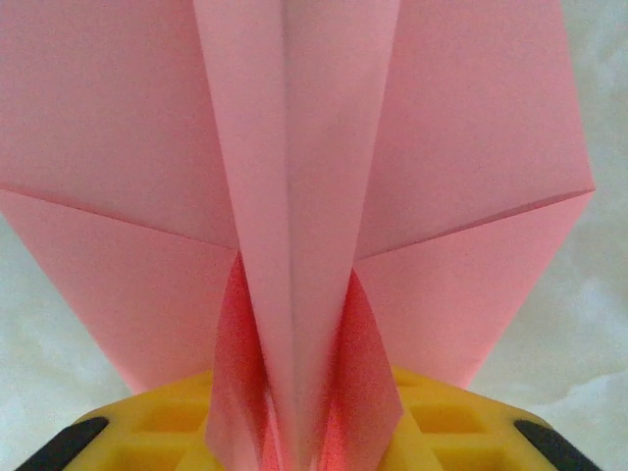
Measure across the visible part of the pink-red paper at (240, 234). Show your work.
Actual size ≈ 12.1 cm
Opposite edges: (19, 234), (565, 234)
Size in the image = 565 - 19 = 546 px
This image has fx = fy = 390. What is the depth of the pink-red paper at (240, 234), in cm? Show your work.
Depth = focal length · actual size / size in the image = 390 · 12.1 / 546 = 8.6 cm
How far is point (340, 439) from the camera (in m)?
0.080
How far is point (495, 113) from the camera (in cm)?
7.9
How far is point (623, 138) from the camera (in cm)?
8.3
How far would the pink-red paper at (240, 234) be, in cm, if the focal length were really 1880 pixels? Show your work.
Depth = focal length · actual size / size in the image = 1880 · 12.1 / 546 = 41.7 cm
